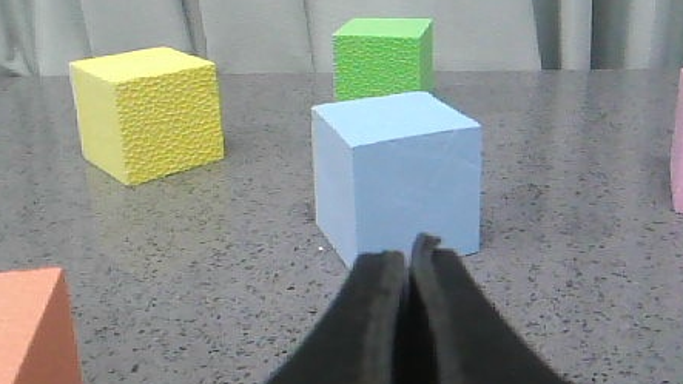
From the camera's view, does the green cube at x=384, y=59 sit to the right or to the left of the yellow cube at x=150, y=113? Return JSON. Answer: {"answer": "right"}
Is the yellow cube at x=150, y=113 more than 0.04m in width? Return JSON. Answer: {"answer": true}
